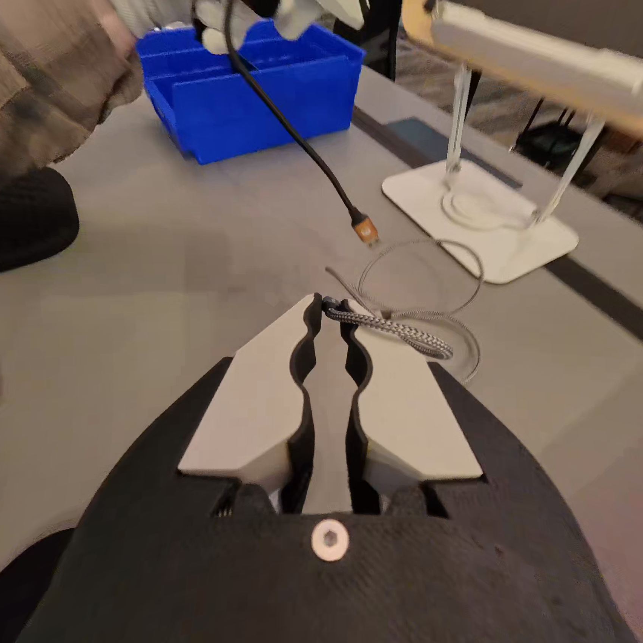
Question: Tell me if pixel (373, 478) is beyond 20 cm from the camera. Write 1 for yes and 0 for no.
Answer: 0

